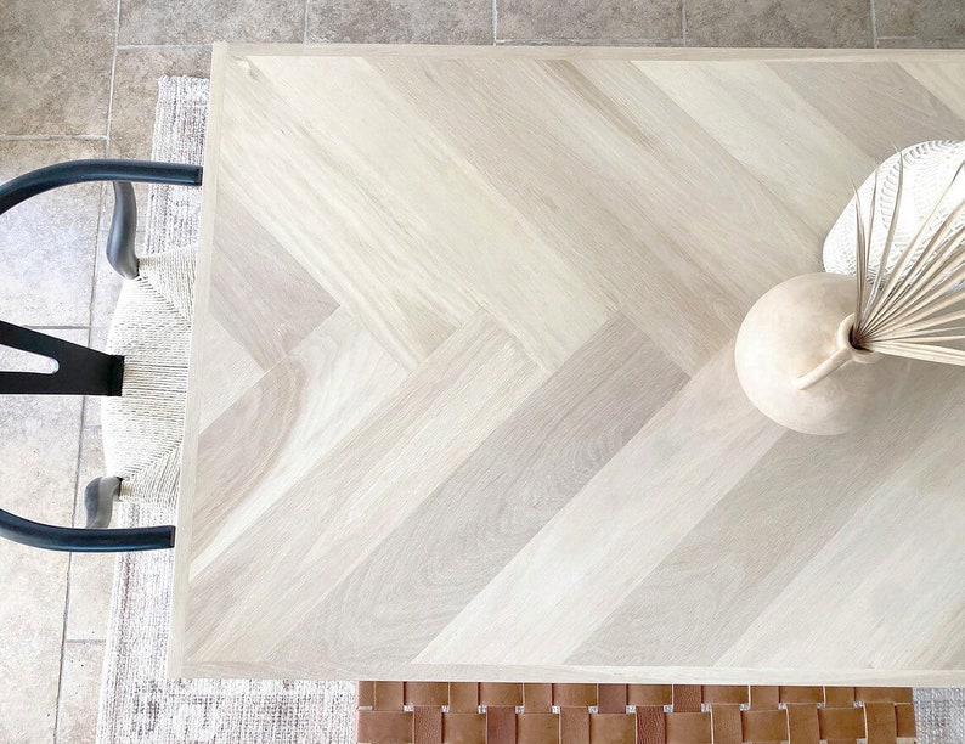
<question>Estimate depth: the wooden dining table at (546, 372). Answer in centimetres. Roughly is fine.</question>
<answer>176</answer>
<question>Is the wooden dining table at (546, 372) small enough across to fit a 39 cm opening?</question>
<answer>no</answer>
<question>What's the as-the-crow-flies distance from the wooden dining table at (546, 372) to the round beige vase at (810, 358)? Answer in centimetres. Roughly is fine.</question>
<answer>39</answer>
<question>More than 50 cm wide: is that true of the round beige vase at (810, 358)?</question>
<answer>no</answer>
